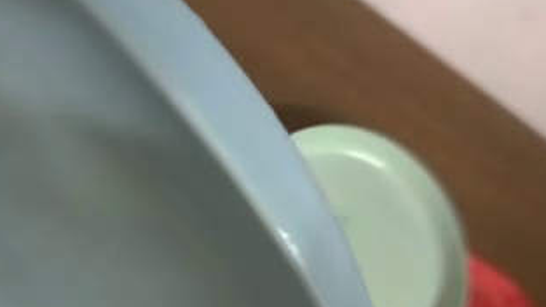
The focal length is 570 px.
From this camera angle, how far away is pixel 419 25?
582 mm

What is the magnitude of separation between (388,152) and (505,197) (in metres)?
0.18

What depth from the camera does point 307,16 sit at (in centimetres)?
53.3

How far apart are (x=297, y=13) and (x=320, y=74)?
6.5cm

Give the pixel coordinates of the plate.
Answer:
(56, 231)

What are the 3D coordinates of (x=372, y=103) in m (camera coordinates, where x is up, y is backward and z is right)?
(0.046, -0.518, 0.092)

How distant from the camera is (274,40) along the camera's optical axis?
0.50m

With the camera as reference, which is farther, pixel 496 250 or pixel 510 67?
pixel 510 67

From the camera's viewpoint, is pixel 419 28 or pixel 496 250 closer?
pixel 496 250

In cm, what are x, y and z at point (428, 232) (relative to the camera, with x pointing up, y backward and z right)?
(-6.3, -43.6, 12.4)

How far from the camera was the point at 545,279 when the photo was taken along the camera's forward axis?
512mm

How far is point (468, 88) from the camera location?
1.981 ft

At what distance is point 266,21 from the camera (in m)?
0.50

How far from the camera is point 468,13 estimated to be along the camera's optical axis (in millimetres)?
553

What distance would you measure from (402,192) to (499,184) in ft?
0.54

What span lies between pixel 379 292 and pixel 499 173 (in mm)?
232

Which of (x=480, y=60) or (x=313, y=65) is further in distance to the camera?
(x=480, y=60)

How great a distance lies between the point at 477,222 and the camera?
0.51 m
